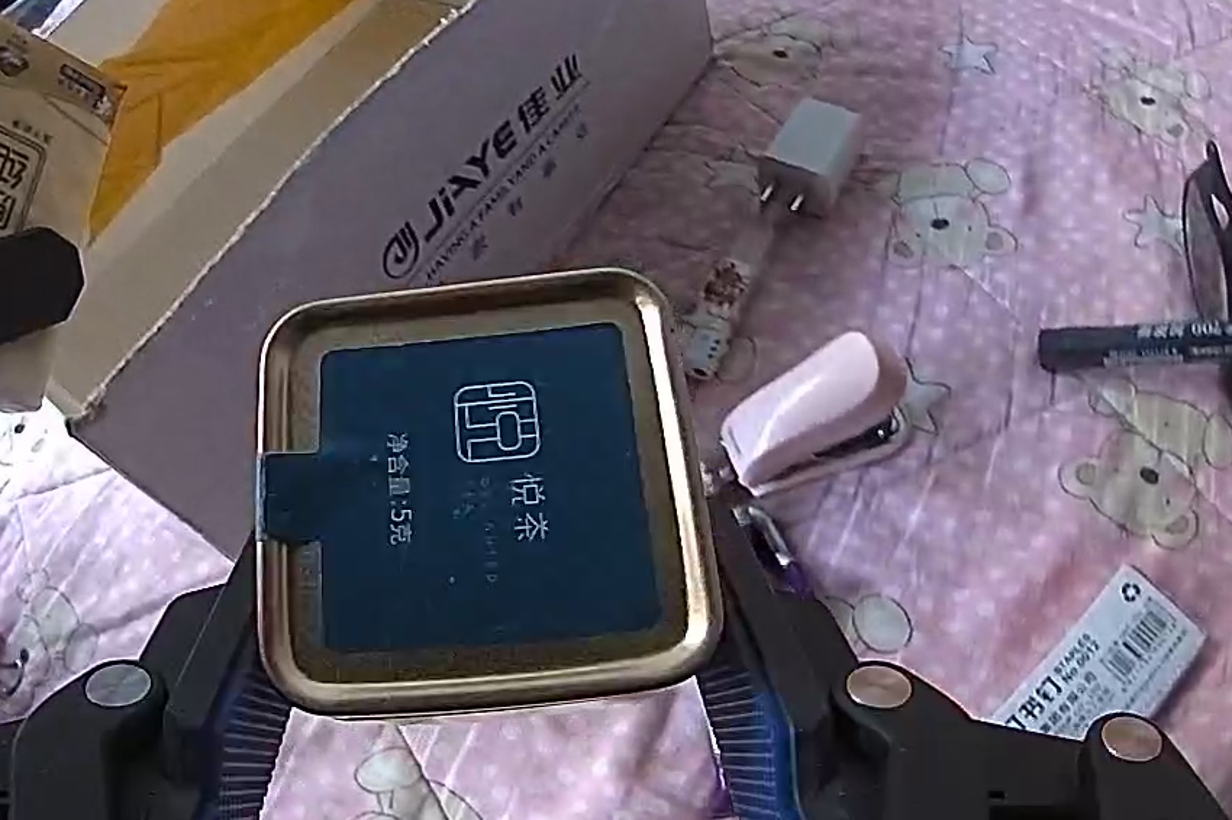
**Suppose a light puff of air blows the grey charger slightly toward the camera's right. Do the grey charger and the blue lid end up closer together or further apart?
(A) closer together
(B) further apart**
B

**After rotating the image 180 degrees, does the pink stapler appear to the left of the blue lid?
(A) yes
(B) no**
A

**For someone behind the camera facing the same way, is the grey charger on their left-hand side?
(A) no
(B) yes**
A

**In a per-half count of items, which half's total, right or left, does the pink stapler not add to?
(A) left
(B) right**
A

